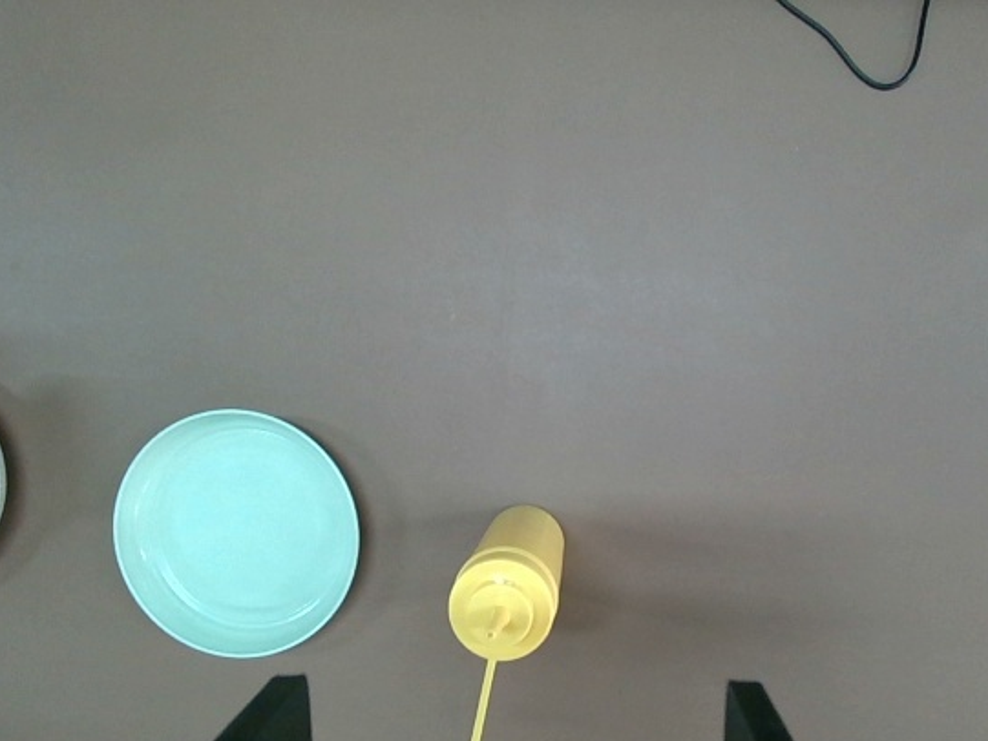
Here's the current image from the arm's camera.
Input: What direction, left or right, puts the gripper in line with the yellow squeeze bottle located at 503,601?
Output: Left.
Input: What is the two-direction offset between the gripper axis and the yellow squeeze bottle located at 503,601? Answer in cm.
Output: Left: 2.5 centimetres / down: 5.6 centimetres.
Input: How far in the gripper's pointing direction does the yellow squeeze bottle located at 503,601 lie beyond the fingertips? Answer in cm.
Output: 22.4 centimetres.
